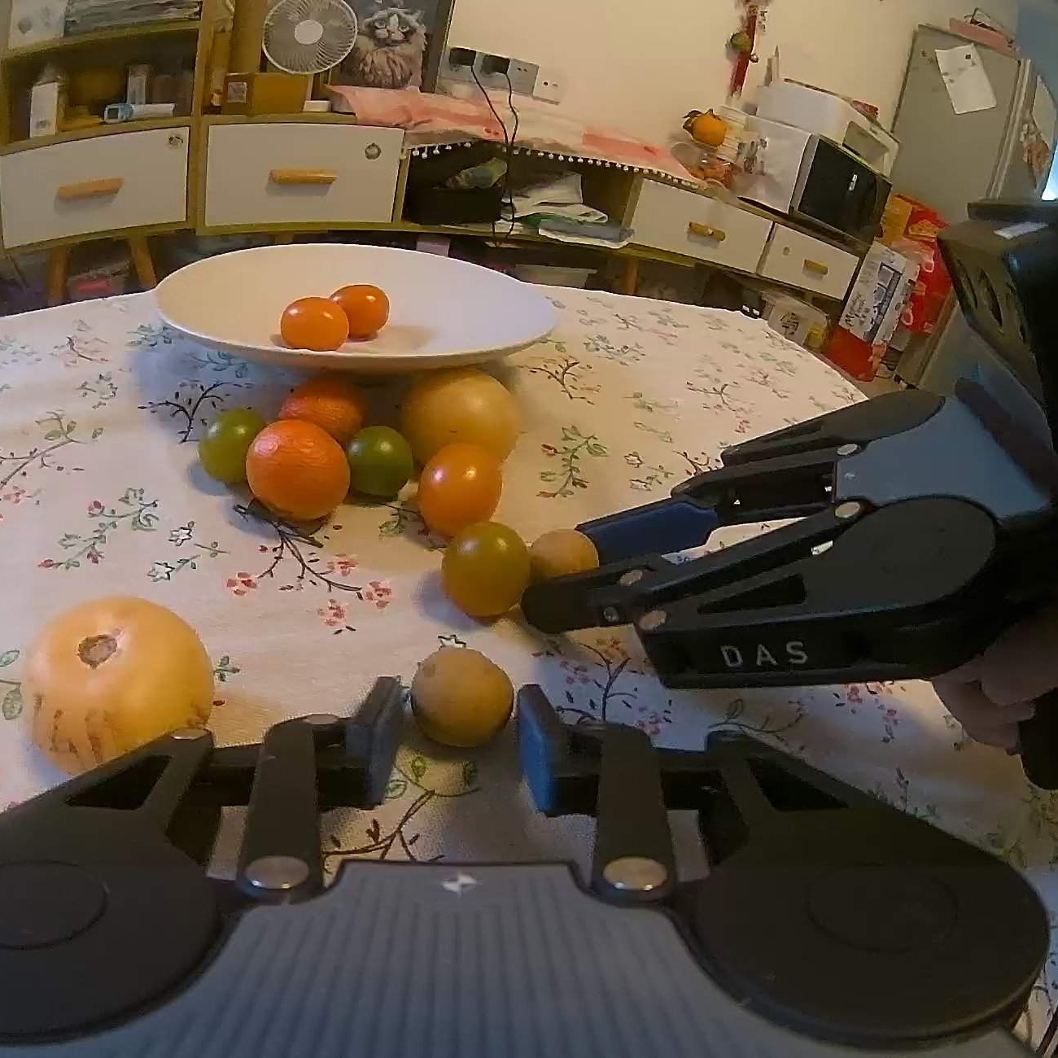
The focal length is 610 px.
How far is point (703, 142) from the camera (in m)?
1.252
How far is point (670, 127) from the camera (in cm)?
126.9
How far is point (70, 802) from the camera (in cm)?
6.8
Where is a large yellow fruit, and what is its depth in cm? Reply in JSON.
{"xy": [116, 674], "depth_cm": 11.8}
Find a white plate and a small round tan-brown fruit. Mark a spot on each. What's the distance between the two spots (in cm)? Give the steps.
White plate: at (456, 313), depth: about 33.5 cm
Small round tan-brown fruit: at (460, 688), depth: about 14.6 cm
Difference in the image plane: about 17.4 cm
Depth difference = 33.5 - 14.6 = 18.9 cm
Total distance = sqrt(difference in the image plane^2 + depth difference^2) = sqrt(17.4^2 + 18.9^2) = 25.7 cm
